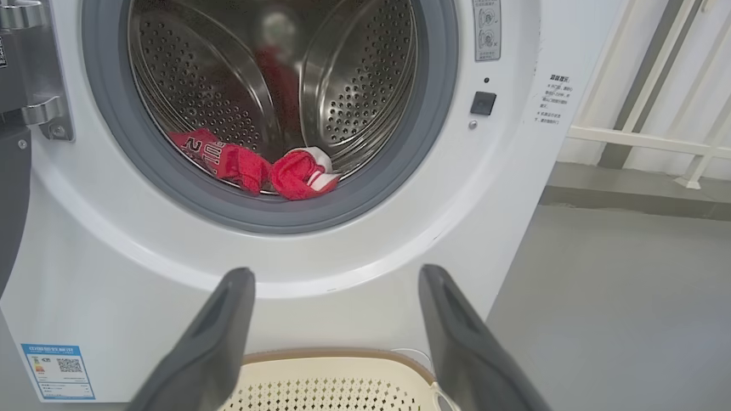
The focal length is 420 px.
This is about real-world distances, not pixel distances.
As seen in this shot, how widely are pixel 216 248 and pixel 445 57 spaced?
12.06 inches

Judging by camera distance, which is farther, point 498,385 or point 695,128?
point 695,128

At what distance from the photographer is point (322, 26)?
0.69 meters

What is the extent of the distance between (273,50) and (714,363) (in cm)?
105.2

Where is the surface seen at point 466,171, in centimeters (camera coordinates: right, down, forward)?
(10.7, -3.5, 45.7)

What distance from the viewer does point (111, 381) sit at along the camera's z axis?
49.3cm

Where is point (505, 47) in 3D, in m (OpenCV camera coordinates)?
(0.129, -0.145, 0.406)

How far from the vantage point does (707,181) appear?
1610 mm

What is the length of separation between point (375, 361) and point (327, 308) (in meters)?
0.10

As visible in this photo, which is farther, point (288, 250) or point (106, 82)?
point (288, 250)

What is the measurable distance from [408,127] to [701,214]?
1.54m

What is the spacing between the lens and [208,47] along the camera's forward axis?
0.67m

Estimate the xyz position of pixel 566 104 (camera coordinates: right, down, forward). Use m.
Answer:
(0.195, -0.097, 0.425)

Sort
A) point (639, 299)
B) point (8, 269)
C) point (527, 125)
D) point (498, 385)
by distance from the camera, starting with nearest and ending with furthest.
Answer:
point (498, 385), point (8, 269), point (527, 125), point (639, 299)

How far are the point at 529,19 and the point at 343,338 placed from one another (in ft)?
1.32

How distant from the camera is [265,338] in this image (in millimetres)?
498

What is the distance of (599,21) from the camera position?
0.39 meters

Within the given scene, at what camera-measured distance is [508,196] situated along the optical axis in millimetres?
463

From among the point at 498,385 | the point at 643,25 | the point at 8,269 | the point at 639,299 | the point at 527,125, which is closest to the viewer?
the point at 498,385

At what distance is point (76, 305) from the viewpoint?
42.9cm

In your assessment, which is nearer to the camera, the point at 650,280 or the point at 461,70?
the point at 461,70

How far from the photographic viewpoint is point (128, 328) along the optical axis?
17.94 inches

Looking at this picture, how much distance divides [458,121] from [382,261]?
0.581 ft
